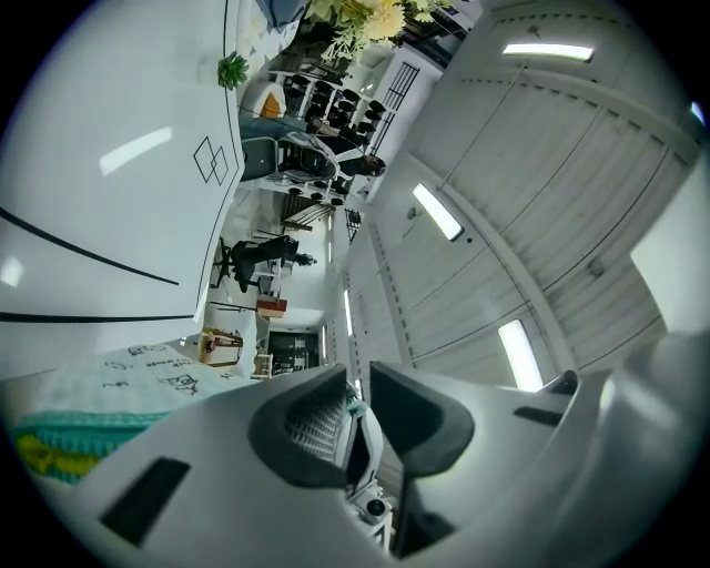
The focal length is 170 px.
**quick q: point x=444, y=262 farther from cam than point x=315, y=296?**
no

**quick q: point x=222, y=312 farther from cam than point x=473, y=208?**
yes

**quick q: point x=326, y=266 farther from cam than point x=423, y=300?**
yes

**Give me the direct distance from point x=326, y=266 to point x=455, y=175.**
About 3.99 metres.

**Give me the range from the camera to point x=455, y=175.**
About 1.94 metres from the camera.

